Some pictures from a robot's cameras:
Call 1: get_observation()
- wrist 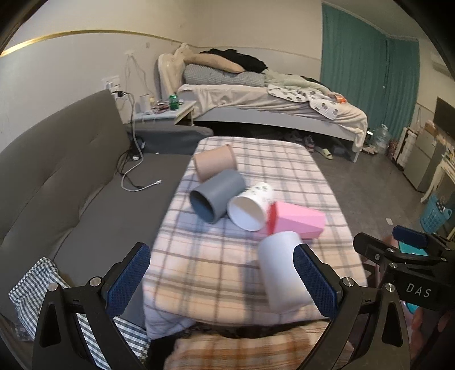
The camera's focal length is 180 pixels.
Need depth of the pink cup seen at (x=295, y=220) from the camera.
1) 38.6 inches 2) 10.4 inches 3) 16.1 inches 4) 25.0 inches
2

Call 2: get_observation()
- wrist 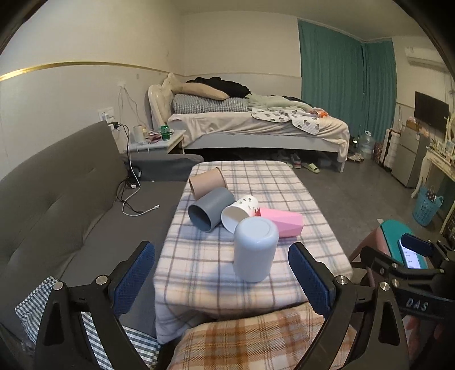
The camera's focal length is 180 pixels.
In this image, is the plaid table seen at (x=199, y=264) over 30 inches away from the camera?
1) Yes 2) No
2

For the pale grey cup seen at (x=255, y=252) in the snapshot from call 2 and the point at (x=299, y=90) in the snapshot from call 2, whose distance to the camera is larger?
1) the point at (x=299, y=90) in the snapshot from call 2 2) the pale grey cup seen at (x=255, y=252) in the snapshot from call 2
1

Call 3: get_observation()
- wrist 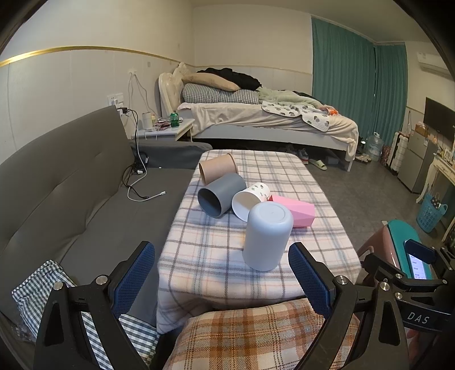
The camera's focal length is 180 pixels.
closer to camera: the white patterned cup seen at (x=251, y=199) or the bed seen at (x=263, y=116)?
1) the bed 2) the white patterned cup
2

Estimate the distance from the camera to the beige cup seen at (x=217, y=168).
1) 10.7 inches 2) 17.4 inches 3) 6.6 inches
2

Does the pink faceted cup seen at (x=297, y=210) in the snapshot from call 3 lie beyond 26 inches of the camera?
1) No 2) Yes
1

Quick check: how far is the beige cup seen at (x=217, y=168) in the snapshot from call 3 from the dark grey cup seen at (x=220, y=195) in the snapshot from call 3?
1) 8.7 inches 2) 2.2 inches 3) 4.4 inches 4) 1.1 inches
3

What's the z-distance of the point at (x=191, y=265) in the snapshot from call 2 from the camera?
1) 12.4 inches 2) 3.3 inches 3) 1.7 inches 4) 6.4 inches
1

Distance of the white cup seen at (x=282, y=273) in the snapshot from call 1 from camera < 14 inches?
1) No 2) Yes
2

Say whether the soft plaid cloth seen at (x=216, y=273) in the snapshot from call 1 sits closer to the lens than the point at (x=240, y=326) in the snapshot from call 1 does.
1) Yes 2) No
2

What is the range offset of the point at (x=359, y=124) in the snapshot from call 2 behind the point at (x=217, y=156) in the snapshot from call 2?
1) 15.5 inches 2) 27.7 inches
2

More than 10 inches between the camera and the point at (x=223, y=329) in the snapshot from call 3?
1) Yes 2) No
2

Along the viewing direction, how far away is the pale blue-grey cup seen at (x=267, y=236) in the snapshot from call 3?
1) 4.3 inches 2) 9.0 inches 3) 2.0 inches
2

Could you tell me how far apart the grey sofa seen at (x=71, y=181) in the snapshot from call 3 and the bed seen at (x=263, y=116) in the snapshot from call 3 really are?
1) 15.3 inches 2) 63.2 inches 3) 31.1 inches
2

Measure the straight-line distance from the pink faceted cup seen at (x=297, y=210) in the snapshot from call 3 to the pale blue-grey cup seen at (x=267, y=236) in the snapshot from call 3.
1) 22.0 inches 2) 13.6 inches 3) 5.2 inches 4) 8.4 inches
3

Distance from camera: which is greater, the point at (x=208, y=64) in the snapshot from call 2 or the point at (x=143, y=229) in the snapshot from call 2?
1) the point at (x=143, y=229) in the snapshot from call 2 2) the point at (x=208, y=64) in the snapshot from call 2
2

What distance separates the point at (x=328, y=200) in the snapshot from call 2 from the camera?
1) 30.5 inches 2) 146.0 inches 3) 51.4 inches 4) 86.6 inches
3

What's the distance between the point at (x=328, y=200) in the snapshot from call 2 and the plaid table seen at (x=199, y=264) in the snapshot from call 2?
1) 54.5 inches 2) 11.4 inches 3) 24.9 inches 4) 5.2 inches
1

